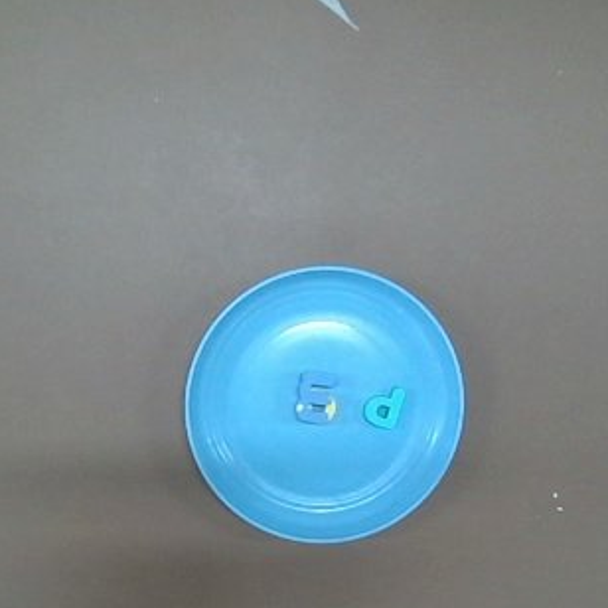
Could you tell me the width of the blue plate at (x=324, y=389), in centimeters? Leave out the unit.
19.6
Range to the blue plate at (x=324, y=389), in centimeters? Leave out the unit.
55.6
